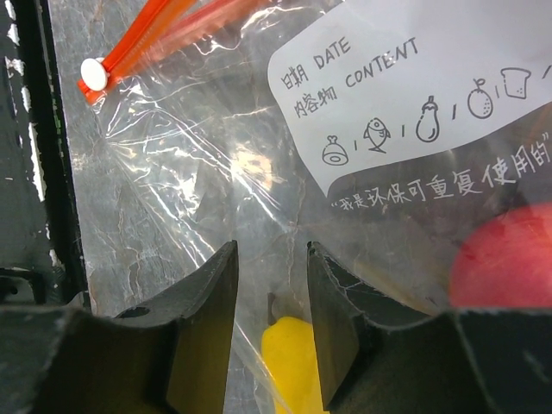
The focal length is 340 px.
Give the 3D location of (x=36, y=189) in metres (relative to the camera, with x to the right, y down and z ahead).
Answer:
(-0.151, -0.012, 0.210)

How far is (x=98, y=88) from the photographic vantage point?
6.83 inches

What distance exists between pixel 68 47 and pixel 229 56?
0.092 m

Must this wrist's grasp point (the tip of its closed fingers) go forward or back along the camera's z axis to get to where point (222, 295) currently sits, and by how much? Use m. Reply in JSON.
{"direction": "back", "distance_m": 0.050}

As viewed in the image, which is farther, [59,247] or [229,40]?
[59,247]

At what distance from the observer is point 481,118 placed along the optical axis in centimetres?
9.7

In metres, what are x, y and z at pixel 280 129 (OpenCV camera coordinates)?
(0.003, -0.042, 0.182)

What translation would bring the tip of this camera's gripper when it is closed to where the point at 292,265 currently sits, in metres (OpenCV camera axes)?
(0.012, 0.017, 0.053)

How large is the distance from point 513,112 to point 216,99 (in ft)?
0.446

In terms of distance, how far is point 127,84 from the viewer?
0.186 metres

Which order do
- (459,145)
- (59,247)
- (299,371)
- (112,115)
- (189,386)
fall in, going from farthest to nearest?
(59,247) > (112,115) > (299,371) > (459,145) > (189,386)

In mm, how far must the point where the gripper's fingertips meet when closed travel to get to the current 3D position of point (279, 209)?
48

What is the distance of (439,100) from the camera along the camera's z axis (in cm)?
9.7

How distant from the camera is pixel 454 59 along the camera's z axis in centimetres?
9.6

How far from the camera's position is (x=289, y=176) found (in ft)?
0.618

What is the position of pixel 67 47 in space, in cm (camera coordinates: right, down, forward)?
(-11.6, -8.9, 18.5)

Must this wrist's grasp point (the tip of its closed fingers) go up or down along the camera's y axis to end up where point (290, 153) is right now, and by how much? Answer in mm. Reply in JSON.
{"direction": "up", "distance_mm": 46}

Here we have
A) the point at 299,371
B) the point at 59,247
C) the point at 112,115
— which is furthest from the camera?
the point at 59,247

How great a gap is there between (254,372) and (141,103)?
0.185 metres

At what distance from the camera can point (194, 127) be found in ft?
0.615

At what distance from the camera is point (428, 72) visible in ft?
0.316

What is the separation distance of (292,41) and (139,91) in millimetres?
112

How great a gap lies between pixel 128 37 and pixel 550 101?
17.2cm

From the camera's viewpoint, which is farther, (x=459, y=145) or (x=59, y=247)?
(x=59, y=247)

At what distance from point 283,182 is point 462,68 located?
0.358 feet

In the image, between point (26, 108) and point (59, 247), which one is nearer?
point (26, 108)

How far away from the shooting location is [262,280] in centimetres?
20.8
